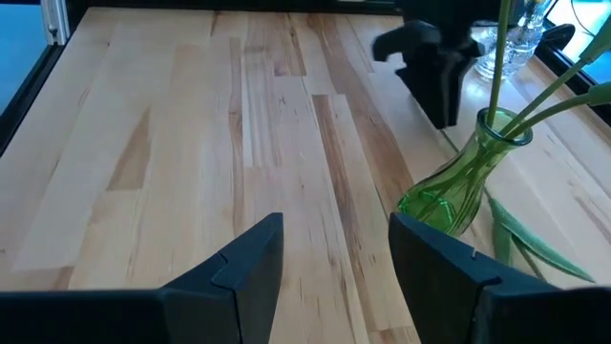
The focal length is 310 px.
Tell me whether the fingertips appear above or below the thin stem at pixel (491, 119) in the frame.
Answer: The fingertips appear below the thin stem at pixel (491, 119) in the frame.
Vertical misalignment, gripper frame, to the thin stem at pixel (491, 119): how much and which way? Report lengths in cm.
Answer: Nudge it 1.7cm up.
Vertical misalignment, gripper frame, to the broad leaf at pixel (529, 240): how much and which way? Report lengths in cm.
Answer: Nudge it 11.1cm down.
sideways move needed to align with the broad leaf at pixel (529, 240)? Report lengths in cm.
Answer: 20.2cm to the right or so.
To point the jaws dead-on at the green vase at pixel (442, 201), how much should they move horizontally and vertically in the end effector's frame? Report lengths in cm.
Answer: The in-plane displacement from the gripper axis to the green vase at pixel (442, 201) amounts to 9.7cm to the right and 5.6cm down.
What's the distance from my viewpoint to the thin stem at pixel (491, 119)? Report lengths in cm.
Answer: That's 20.6cm.
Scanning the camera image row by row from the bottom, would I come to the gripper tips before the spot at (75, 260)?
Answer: No.
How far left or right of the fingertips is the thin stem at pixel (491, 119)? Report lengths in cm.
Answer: Roughly 10.9cm to the right for the thin stem at pixel (491, 119).
